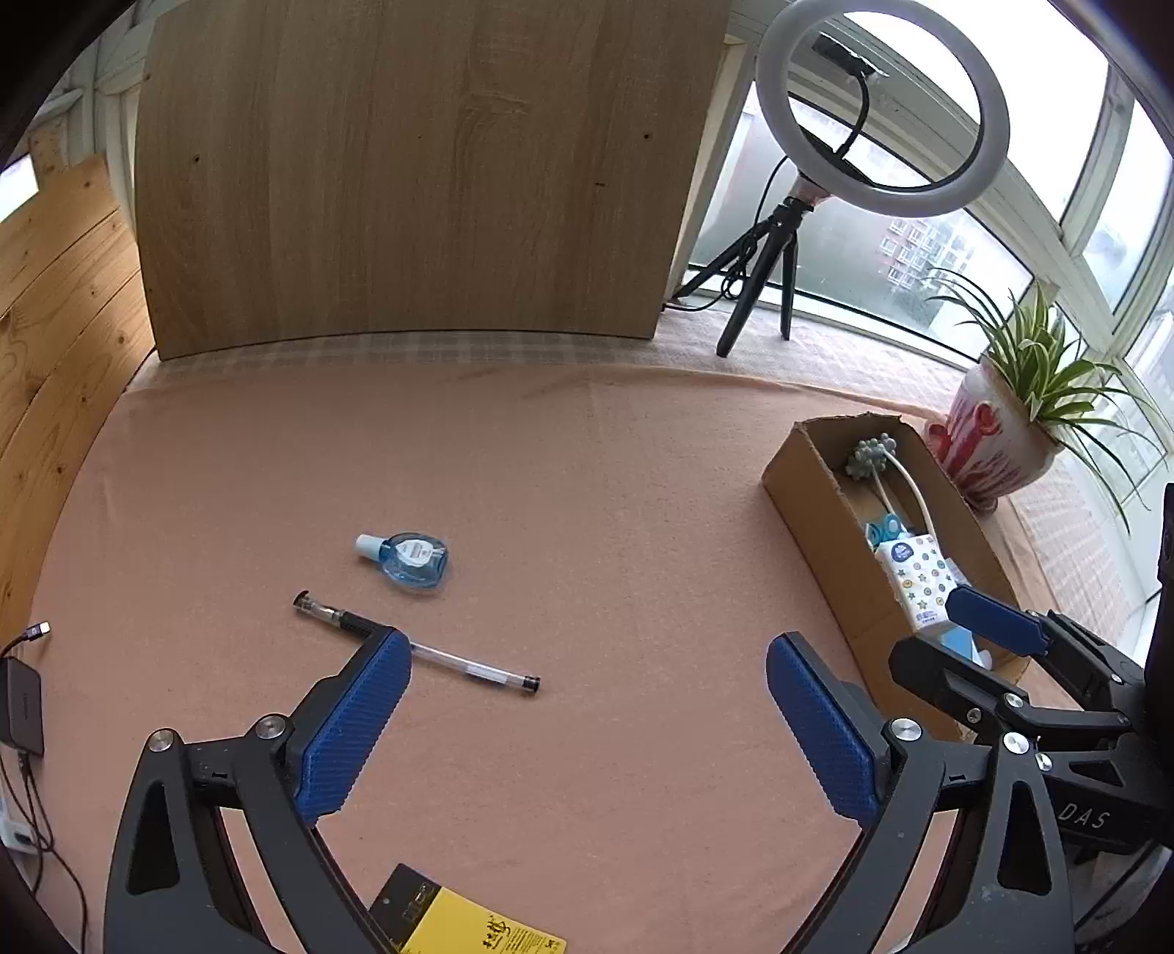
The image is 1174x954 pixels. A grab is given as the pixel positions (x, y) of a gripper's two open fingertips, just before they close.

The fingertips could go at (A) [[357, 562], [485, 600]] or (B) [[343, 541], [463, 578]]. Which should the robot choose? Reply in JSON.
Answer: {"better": "B", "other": "slips"}

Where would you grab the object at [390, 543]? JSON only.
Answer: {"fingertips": [[388, 598], [413, 524]]}

